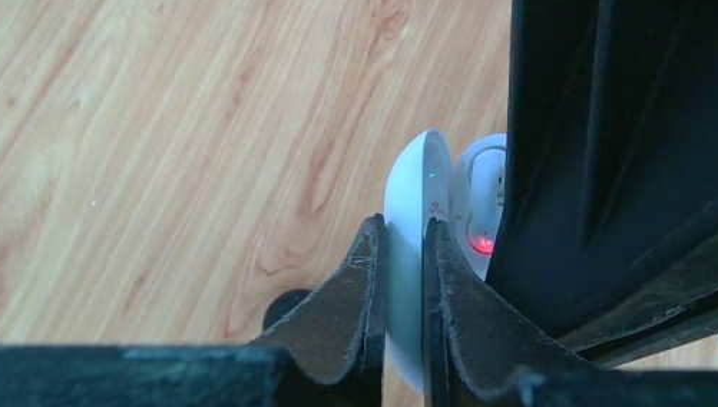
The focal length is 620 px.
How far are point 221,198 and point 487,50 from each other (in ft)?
0.63

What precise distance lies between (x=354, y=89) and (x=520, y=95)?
0.30 m

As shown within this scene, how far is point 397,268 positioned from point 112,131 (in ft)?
1.23

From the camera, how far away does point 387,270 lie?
0.359 feet

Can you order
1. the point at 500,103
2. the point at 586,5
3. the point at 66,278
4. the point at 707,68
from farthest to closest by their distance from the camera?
the point at 66,278
the point at 500,103
the point at 586,5
the point at 707,68

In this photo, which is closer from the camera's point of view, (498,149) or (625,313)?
(625,313)

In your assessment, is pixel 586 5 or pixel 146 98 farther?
pixel 146 98

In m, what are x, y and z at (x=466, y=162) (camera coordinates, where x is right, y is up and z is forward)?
(0.027, 0.010, 0.156)

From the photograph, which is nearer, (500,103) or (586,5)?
(586,5)

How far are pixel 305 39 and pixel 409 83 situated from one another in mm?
82

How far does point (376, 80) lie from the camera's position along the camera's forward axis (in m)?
0.40

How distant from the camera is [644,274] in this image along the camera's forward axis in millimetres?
80

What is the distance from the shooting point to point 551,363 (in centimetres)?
7.1

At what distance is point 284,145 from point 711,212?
346 mm

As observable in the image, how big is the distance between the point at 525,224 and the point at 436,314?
30mm

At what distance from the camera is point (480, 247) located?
0.15 metres

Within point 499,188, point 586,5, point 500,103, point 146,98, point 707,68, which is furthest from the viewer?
point 146,98

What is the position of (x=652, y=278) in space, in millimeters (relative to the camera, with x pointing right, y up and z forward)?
(38, -10, 78)

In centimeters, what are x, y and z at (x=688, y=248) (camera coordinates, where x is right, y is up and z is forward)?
(3.9, -0.5, 7.1)

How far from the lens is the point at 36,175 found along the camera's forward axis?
438 millimetres

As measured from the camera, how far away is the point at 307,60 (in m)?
0.42

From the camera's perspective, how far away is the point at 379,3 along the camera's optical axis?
1.368 ft

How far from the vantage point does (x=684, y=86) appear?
0.08 meters
